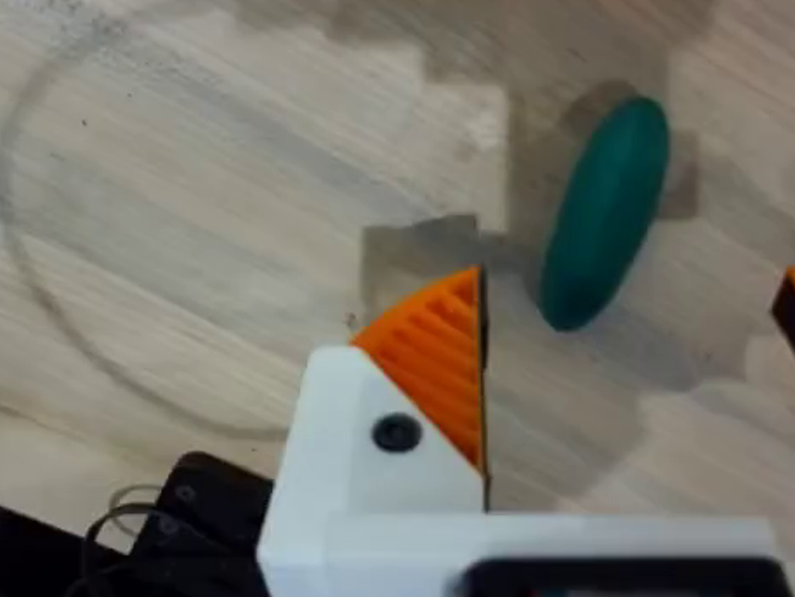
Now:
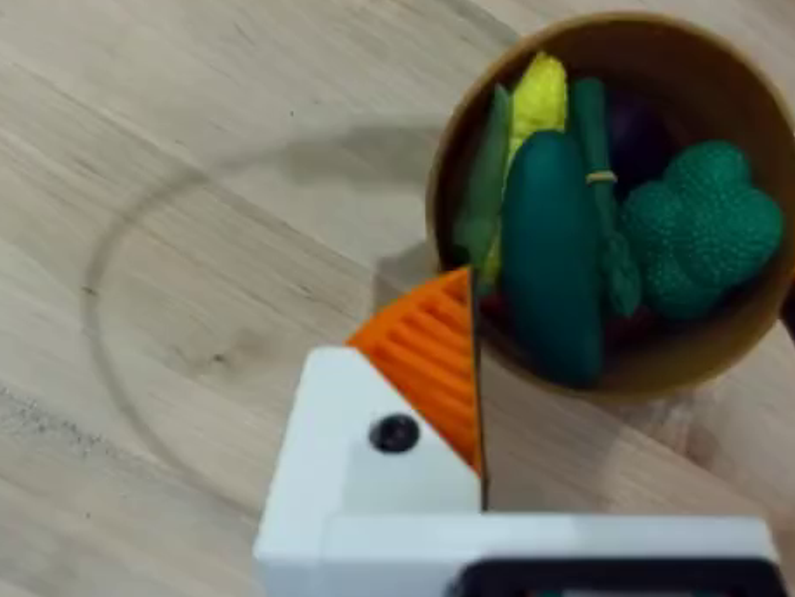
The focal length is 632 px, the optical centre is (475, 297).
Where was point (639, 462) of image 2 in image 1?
out of view
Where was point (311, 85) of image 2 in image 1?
out of view
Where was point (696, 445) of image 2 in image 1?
out of view
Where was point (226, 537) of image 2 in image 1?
[290, 135]
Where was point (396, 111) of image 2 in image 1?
out of view
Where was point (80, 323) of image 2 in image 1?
out of view
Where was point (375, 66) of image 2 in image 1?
out of view
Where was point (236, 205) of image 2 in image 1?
out of view
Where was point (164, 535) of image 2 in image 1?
[208, 131]
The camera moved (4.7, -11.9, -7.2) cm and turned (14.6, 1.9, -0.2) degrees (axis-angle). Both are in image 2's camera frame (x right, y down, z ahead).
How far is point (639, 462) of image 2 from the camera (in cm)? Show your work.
Same point in image 1: out of view, so can't triangulate
Estimated depth: about 33.1 cm
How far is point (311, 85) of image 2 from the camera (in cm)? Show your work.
Same point in image 1: out of view, so can't triangulate
Estimated depth: about 31.3 cm
